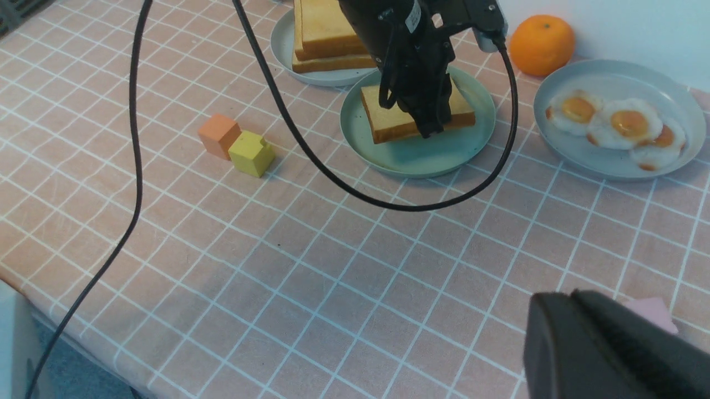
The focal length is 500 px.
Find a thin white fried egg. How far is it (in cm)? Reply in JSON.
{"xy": [570, 111], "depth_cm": 61.2}
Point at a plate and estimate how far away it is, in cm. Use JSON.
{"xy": [614, 79], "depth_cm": 64.2}
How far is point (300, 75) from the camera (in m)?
0.678
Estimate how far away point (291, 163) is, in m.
0.608
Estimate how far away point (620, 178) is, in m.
0.552
